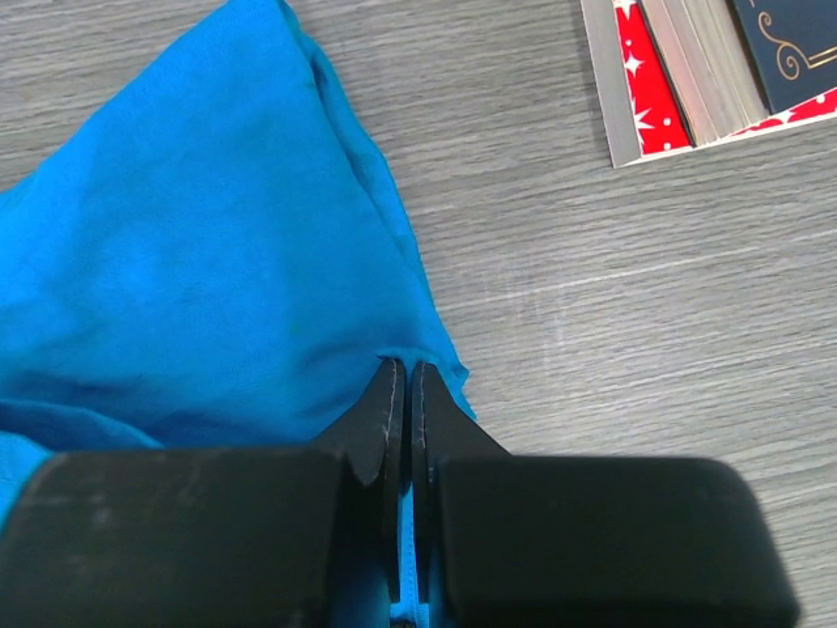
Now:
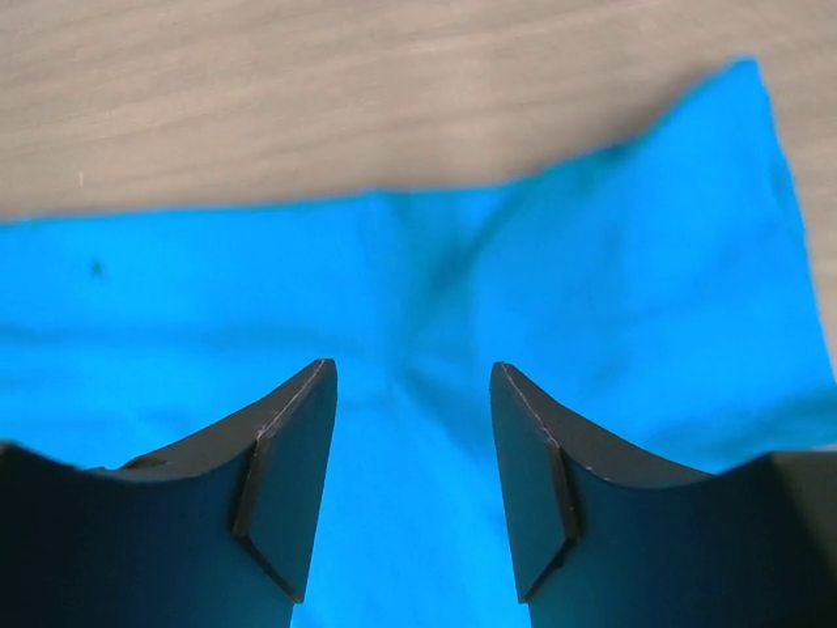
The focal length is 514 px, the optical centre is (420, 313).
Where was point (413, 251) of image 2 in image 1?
out of view
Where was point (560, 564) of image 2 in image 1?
on the gripper
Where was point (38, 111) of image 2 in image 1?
out of view
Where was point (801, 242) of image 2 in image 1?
[417, 282]
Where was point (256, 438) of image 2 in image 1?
on the gripper
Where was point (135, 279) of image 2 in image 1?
out of view
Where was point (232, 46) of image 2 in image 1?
out of view
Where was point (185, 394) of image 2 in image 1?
out of view
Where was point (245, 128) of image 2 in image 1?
out of view
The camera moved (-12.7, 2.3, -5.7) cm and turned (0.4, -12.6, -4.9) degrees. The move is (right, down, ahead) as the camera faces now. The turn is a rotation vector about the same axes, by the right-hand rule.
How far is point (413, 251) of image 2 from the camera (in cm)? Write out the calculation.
Same point in image 1: out of view, so can't triangulate
Depth ≈ 24.9 cm
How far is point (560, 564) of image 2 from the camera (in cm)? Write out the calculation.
Same point in image 1: it moves with the camera, so can't triangulate
Depth ≈ 7.5 cm
